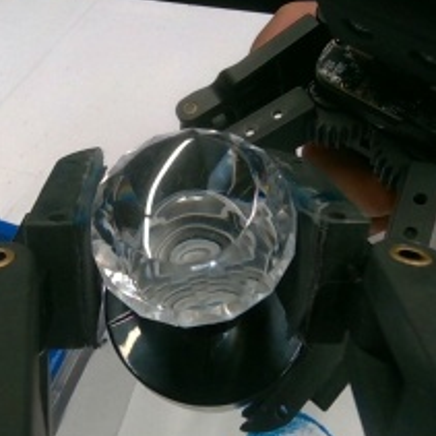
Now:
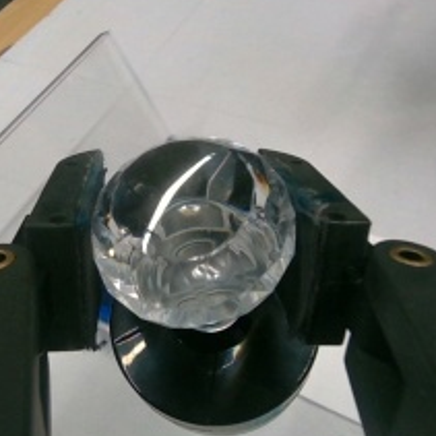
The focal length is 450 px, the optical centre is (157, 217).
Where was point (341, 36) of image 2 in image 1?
[181, 99]
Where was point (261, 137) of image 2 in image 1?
hidden
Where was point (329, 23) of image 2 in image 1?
[169, 86]
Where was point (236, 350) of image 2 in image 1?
moved
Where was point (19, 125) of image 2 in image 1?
out of view
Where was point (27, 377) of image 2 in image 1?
on the gripper
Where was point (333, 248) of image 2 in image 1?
on the gripper
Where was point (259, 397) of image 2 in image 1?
on the gripper
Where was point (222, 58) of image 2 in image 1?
[59, 121]
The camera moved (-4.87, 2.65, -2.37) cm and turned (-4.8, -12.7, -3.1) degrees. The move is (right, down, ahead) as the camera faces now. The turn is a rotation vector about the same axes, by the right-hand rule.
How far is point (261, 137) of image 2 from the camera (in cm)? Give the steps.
Match in image 1: hidden, so can't triangulate
Depth ≈ 32.1 cm
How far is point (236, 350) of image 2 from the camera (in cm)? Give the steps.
Match in image 1: it moved, so can't triangulate
Depth ≈ 9.7 cm
